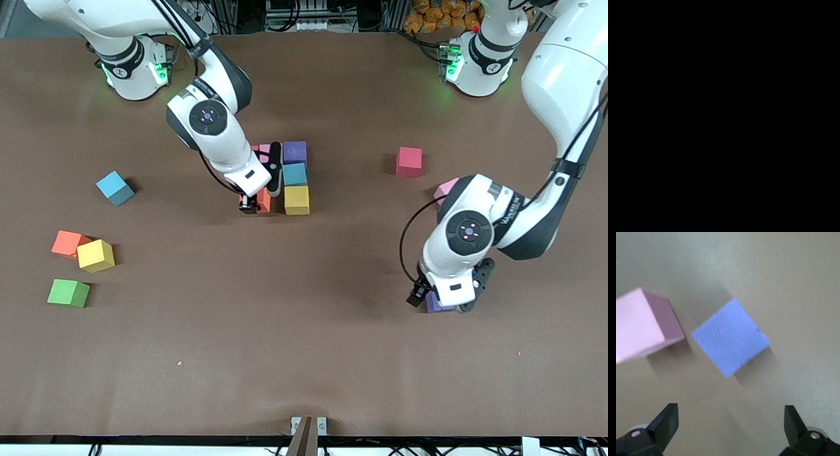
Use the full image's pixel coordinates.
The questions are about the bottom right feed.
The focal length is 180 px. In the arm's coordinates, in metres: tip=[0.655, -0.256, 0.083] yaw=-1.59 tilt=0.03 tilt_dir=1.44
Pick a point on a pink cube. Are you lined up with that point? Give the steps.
Pink cube: pixel (636, 323)
Spot straight below the gripper: (737, 385)
Offset right in the picture ≈ -0.101 m
Offset up in the picture ≈ 0.086 m
Picture right, in the arm's axes = (cos(yaw), sin(yaw)) = (cos(-1.59), sin(-1.59)) = (-0.019, -1.000)
Picture up, in the arm's axes = (-sin(yaw), cos(yaw)) = (1.000, -0.019)
Move = offset right × picture right + offset up × picture up = -0.101 × (-0.019, -1.000) + 0.086 × (1.000, -0.019) = (0.088, 0.099) m
Target = tip + move = (0.655, -0.256) + (0.088, 0.099) = (0.743, -0.157) m
Length of the move = √(0.088² + 0.099²) = 0.132 m
Lined up (within 0.02 m)? 0.132 ≥ 0.02, so no
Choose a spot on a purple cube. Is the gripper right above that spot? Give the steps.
Purple cube: pixel (730, 336)
Spot straight below the gripper: (737, 385)
Offset right in the picture ≈ -0.001 m
Offset up in the picture ≈ 0.070 m
Picture right, in the arm's axes = (cos(yaw), sin(yaw)) = (cos(-1.59), sin(-1.59)) = (-0.019, -1.000)
Picture up, in the arm's axes = (-sin(yaw), cos(yaw)) = (1.000, -0.019)
Move = offset right × picture right + offset up × picture up = -0.001 × (-0.019, -1.000) + 0.070 × (1.000, -0.019) = (0.070, 0.000) m
Target = tip + move = (0.655, -0.256) + (0.070, 0.000) = (0.725, -0.256) m
Length of the move = √(0.070² + 0.000²) = 0.070 m
Lined up (within 0.02 m)? 0.070 ≥ 0.02, so no
